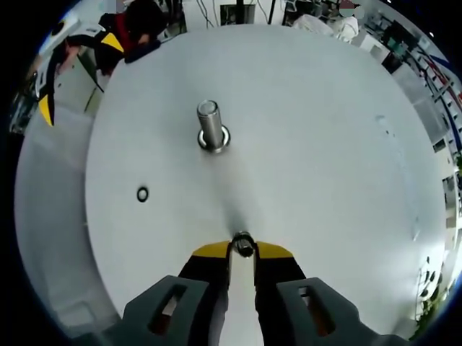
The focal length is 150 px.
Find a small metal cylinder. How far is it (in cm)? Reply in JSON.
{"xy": [207, 108], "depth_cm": 11.3}
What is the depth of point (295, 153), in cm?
17.4
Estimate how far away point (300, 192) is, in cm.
16.1
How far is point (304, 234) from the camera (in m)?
0.148
